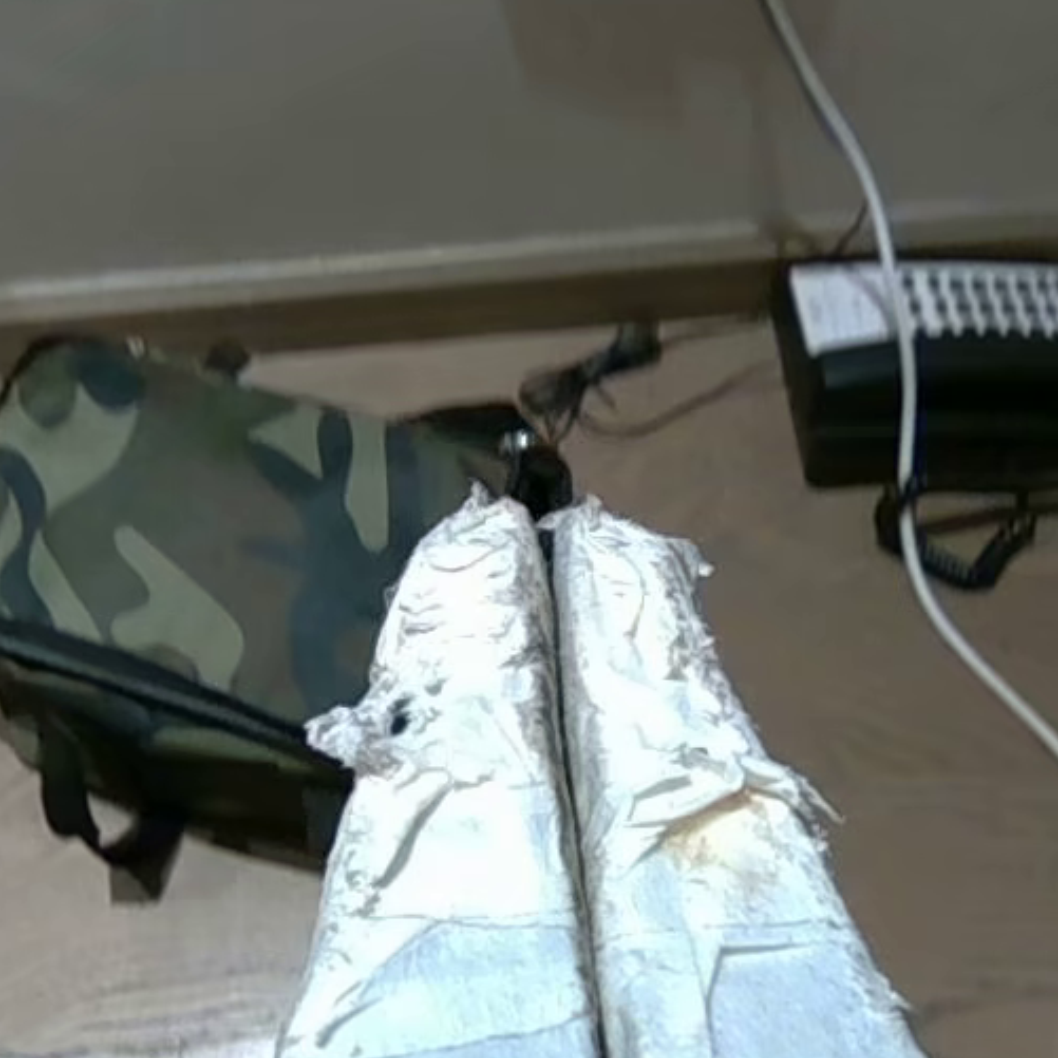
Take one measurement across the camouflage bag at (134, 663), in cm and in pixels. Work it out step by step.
True span: about 25.5 cm
Opposite edges: (53, 831), (267, 392)
Span in pixels = sqrt((267 - 53)^2 + (831 - 392)^2) = 488 px
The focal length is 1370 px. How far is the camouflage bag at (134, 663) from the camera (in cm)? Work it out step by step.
Depth = focal length * true span / span in pixels = 1370 * 25.5 / 488 = 71.6 cm
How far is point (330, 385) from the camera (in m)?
0.96
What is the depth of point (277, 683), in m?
0.65
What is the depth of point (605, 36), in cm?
79.2
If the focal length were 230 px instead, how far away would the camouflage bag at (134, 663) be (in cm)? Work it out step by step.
Depth = focal length * true span / span in pixels = 230 * 25.5 / 488 = 12.0 cm
